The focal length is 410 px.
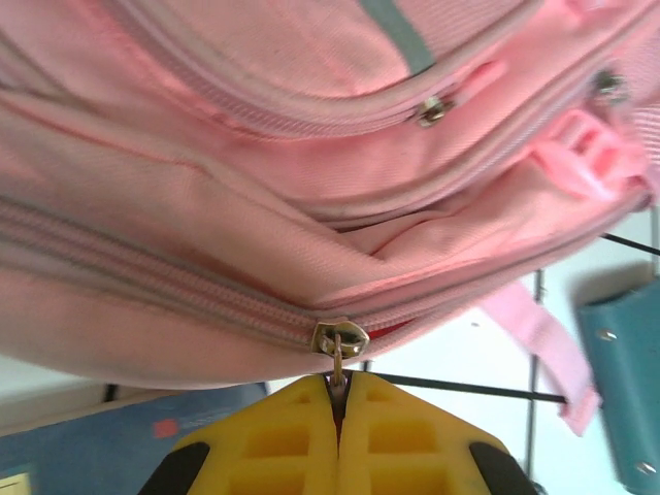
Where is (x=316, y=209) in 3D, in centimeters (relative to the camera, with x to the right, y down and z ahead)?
(-0.4, -1.3, 13.0)

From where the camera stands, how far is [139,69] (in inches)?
4.40

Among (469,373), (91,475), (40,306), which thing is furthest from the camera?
(469,373)

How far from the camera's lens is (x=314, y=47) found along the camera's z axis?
0.117 meters

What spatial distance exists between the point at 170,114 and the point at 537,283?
204mm

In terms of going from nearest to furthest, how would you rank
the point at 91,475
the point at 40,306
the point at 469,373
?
the point at 40,306, the point at 91,475, the point at 469,373

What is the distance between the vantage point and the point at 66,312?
10.7 centimetres

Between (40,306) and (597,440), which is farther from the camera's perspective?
(597,440)

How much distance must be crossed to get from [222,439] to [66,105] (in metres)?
0.099

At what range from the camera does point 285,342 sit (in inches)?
4.59

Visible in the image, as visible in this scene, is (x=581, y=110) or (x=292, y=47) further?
(x=581, y=110)

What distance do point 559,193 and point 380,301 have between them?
75 millimetres

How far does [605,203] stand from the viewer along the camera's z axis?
153 millimetres

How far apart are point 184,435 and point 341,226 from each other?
0.094 metres

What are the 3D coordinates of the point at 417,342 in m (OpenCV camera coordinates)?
(0.042, 0.044, 0.193)

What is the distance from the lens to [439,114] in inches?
5.29

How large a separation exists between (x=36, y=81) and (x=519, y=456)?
252 millimetres

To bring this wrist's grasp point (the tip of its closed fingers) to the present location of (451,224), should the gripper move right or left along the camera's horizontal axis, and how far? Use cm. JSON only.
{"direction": "right", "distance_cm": 3.8}

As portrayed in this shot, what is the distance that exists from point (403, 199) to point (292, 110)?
46 mm

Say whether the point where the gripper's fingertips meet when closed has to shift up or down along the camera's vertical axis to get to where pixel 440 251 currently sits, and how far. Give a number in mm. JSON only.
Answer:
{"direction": "up", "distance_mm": 34}

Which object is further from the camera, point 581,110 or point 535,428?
point 535,428

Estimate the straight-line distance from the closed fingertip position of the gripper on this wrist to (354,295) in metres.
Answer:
0.035

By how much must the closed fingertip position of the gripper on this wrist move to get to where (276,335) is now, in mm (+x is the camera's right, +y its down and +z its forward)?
(-16, -10, 22)

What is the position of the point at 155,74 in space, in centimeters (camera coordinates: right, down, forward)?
(-4.8, -4.9, 11.2)

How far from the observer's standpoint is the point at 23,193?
0.355 ft

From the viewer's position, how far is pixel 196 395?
0.149m

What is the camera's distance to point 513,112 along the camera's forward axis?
0.457ft
